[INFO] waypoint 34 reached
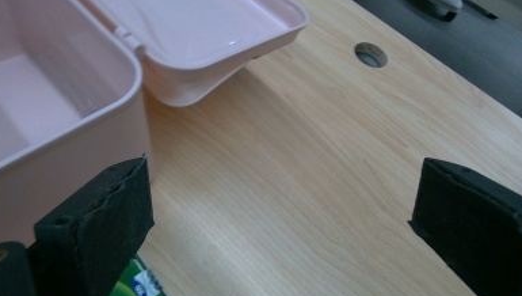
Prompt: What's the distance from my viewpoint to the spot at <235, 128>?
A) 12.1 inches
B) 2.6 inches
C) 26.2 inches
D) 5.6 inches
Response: A

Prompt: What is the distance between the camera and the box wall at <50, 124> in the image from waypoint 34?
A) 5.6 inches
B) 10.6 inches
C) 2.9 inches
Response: B

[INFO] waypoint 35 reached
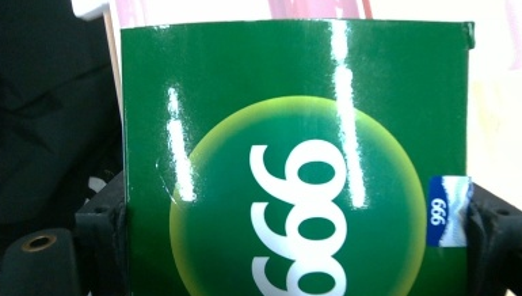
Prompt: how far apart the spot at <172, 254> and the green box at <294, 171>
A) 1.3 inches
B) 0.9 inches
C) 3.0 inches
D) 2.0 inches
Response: A

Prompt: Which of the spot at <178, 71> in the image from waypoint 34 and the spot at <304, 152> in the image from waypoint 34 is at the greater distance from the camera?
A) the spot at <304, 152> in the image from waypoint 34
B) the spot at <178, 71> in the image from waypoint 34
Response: A

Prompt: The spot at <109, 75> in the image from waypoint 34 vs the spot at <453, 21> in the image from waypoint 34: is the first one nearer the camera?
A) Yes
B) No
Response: A

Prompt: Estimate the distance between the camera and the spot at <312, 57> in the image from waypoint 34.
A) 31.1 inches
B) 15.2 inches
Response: B

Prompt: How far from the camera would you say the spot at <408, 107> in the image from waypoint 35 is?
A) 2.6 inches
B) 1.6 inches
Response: A

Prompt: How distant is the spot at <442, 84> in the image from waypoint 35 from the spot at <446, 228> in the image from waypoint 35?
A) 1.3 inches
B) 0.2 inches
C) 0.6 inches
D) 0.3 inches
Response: A

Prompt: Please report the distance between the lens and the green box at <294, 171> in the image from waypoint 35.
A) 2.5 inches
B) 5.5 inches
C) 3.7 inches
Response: A

